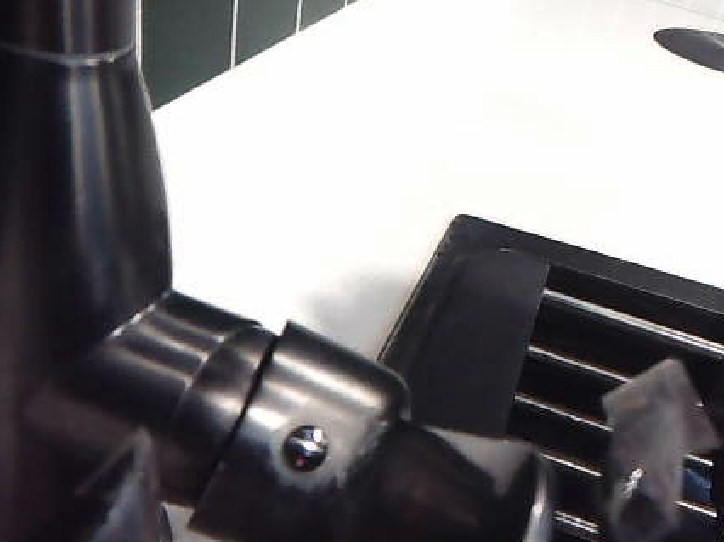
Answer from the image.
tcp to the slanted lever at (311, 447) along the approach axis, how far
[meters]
Roughly 0.035 m
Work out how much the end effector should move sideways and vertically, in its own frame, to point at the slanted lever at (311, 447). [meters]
0.015 m to the left and 0.033 m down
